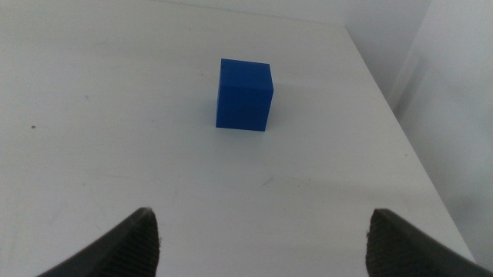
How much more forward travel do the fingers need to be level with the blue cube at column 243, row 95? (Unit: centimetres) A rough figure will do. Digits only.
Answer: 23
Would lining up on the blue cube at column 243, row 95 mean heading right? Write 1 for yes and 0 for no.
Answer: 0
